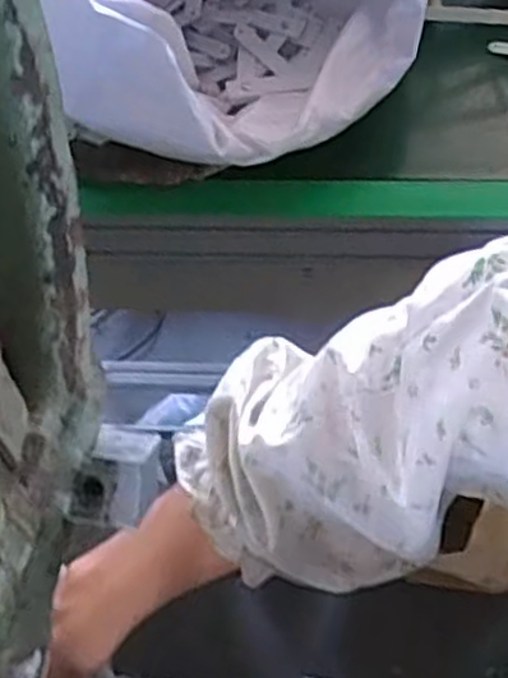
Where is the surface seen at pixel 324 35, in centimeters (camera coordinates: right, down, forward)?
(7.1, -30.3, 79.1)

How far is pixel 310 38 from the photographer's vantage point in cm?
79.3

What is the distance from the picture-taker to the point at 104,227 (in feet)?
2.503

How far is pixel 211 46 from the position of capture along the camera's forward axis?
0.795m

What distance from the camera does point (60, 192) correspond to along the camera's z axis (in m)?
0.190

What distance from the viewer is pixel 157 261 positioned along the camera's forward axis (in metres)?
0.803

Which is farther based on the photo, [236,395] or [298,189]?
[298,189]

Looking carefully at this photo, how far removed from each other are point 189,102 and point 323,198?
0.162 meters

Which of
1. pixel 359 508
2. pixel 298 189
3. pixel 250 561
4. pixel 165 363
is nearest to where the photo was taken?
pixel 359 508

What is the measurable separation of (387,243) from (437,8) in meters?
0.285

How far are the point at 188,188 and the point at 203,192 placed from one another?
0.57 inches

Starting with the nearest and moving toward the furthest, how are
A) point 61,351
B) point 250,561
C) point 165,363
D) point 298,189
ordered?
point 61,351
point 250,561
point 298,189
point 165,363

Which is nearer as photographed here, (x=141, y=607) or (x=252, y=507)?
(x=252, y=507)

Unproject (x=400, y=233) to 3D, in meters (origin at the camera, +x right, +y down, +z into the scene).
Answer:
(0.131, -0.096, 0.736)

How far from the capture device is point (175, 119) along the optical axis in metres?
0.634

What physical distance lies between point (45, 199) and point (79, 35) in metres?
0.459

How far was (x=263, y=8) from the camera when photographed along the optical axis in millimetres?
805

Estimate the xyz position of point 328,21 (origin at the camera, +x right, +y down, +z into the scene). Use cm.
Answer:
(7.5, -32.0, 79.5)

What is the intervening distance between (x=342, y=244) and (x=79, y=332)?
0.563 meters

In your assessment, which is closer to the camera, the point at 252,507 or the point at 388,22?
the point at 252,507

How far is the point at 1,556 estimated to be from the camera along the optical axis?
173 millimetres

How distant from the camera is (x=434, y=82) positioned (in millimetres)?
1044

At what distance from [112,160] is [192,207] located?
8.4 cm
